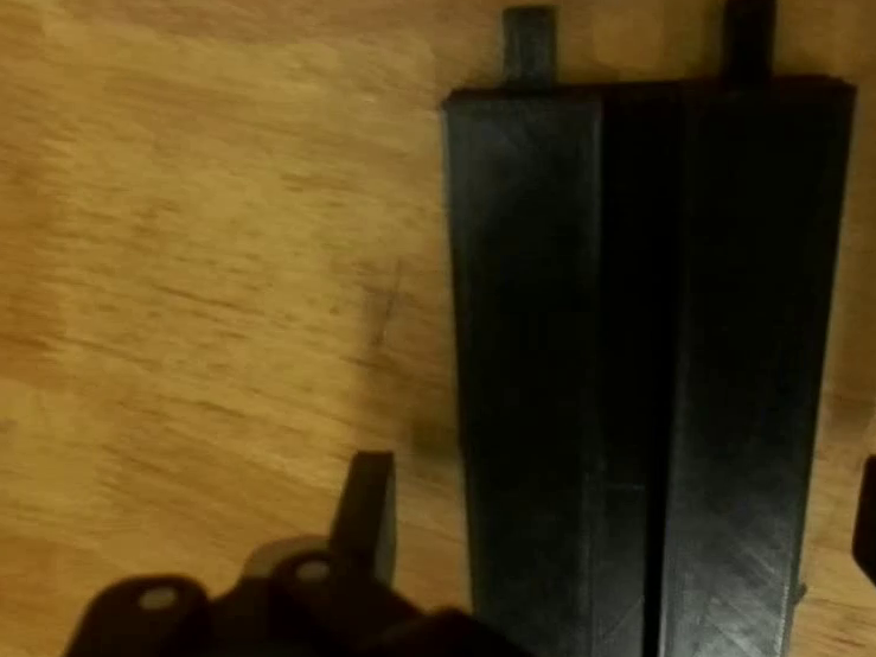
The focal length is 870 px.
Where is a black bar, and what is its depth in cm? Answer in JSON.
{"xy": [634, 370], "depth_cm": 15.5}
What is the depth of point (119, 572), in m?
0.207
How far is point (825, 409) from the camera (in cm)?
16.9
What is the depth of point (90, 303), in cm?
17.8
